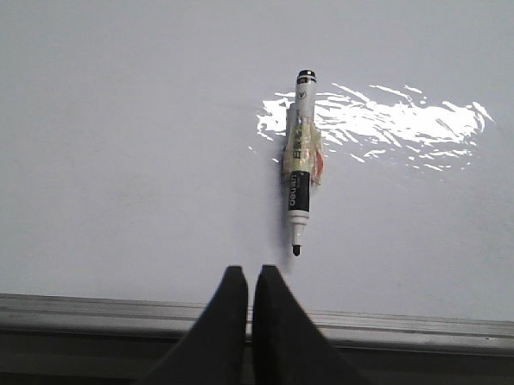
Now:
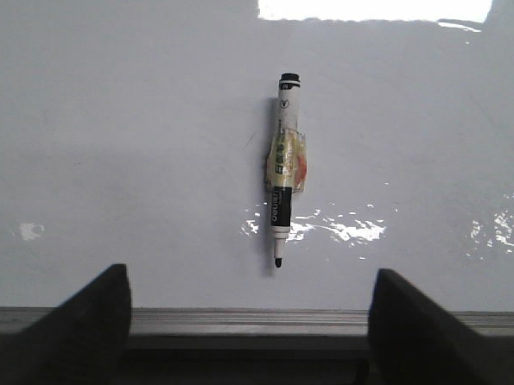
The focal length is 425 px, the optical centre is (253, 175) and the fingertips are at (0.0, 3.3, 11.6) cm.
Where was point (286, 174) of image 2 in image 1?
[304, 159]
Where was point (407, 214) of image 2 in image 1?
[428, 214]
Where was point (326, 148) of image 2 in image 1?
[342, 147]
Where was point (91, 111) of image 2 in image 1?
[109, 106]
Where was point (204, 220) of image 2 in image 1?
[218, 210]
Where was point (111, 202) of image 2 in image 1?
[126, 190]
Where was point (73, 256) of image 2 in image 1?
[82, 244]
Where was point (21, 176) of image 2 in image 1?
[37, 163]
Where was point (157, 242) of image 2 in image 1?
[170, 231]
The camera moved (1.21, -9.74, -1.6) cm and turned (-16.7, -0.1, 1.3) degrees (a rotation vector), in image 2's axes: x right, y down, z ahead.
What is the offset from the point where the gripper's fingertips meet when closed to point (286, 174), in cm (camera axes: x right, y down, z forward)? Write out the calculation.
In image 1: (304, 159)
Lens distortion: small
With the camera's turn undone = (304, 159) rotated by (16.7, 0.1, -1.3) degrees = (306, 29)
Disparity in y = 29 - 174 = -145 px
Pixels from centre = 29 - 175 = -146 px
Depth = (focal length × move down - pixels from centre × move ahead) / disparity = (425 × (-9.74) - (-146) × (-1.6)) / (-145) = (-4139.5 - 233.6) / (-145) = -4373.1 / (-145) = 30.2 cm
Right of the camera = (x - centre x) × depth / focal length = (286 - 253) × 30.2 / 425 = 2.3 cm
Down from the camera = (y - centre y) × depth / focal length = (174 - 175) × 30.2 / 425 = -0.1 cm
Offset = (right, down, depth) - fingertips = (2.3, -0.1, 30.2) - (0.0, 3.3, 11.6) = (2.3, -3.4, 18.6) cm
If I closed now, would that point be between the fingertips? no
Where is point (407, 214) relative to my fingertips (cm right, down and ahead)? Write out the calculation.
In image 1: (428, 214)
Lens distortion: small
With the camera's turn undone = (428, 214) rotated by (16.7, 0.1, -1.3) degrees = (431, 85)
Disparity in y = 85 - 214 = -129 px
Pixels from centre = 85 - 175 = -90 px
Depth = (focal length × move down - pixels from centre × move ahead) / disparity = (425 × (-9.74) - (-90) × (-1.6)) / (-129) = (-4139.5 - 144) / (-129) = -4283.5 / (-129) = 33.2 cm
Right of the camera = (x - centre x) × depth / focal length = (407 - 253) × 33.2 / 425 = 12.0 cm
Down from the camera = (y - centre y) × depth / focal length = (214 - 175) × 33.2 / 425 = 3.0 cm
Offset = (right, down, depth) - fingertips = (12.0, 3.0, 33.2) - (0.0, 3.3, 11.6) = (12.0, -0.3, 21.6) cm
If I closed now, would that point be between the fingertips? no
